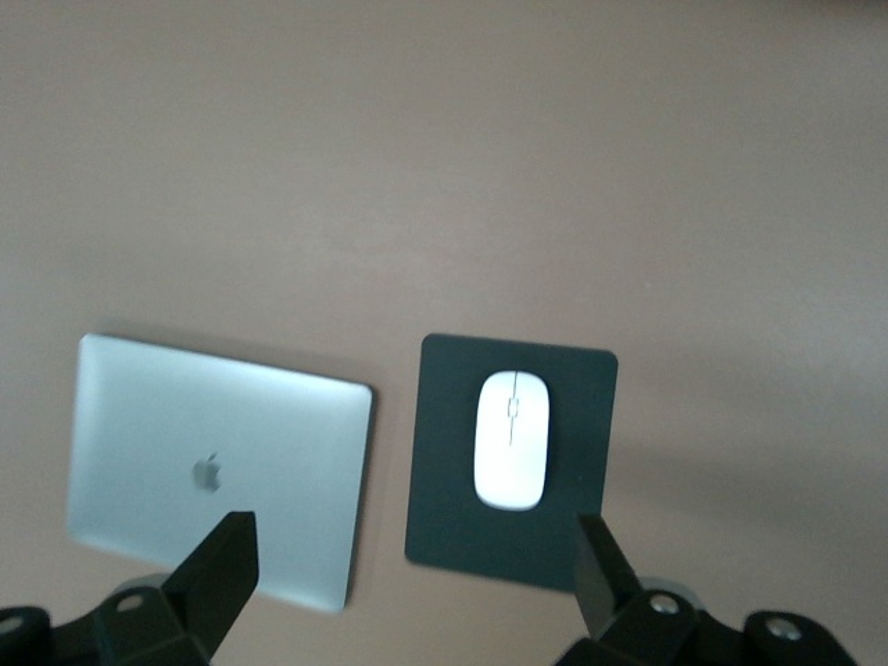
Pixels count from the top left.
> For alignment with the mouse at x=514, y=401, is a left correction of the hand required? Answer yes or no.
No.
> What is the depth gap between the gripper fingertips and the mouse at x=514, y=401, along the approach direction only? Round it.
27 cm.
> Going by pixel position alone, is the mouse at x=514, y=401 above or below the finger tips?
Above.
